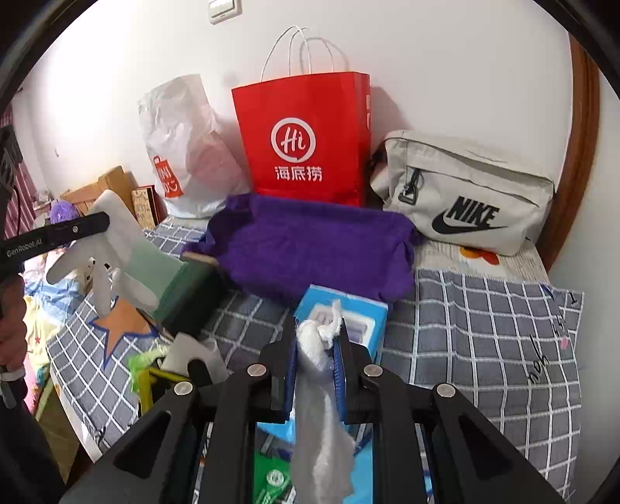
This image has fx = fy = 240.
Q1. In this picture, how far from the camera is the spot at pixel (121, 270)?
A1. 16.6 centimetres

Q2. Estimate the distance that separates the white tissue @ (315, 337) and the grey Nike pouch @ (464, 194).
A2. 35.0 centimetres

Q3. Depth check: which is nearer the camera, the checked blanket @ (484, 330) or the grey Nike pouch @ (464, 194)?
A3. The checked blanket

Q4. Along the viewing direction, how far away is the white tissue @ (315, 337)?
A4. 10.8 centimetres

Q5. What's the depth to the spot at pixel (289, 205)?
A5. 45.9 centimetres

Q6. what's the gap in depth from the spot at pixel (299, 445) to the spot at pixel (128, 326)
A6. 21.6 centimetres

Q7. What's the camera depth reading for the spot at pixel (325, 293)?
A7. 25.4 centimetres

